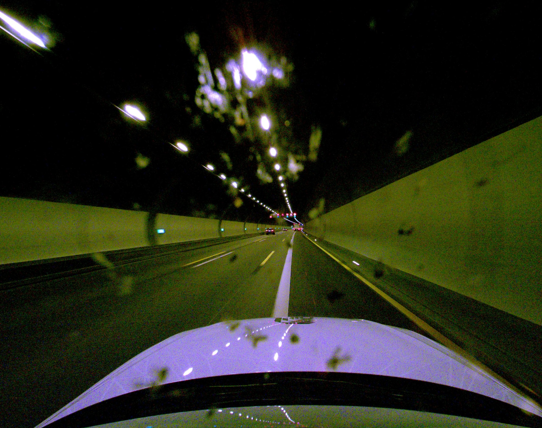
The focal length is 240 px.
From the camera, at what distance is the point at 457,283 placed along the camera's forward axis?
4.72 metres

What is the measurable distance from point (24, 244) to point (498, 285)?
59.3 feet

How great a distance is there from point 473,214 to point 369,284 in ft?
9.28

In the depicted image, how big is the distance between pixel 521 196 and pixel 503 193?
13.7 inches

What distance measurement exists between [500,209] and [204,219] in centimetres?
3397

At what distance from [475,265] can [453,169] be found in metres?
2.14

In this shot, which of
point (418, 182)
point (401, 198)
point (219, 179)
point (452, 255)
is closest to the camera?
point (452, 255)

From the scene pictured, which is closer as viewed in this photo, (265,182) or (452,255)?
(452,255)

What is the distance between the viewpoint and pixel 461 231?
16.2ft

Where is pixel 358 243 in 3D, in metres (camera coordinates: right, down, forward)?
(4.91, 1.63, 12.78)

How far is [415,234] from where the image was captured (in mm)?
6919

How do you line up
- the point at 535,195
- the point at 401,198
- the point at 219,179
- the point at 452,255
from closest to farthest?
the point at 535,195 < the point at 452,255 < the point at 401,198 < the point at 219,179

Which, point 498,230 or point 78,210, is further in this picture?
point 78,210

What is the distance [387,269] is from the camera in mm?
7376

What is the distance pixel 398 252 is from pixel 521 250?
4.41 metres

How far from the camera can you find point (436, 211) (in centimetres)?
593

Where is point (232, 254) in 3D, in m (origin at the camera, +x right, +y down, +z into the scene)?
(-2.23, 2.42, 14.35)

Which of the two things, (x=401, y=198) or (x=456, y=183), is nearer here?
(x=456, y=183)

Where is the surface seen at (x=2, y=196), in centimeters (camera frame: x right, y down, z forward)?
(-1170, -70, 1160)

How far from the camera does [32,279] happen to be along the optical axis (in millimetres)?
7419

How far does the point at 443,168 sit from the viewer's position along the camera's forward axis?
545cm

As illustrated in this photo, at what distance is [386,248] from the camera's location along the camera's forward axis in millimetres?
8920

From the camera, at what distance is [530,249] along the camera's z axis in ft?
11.1
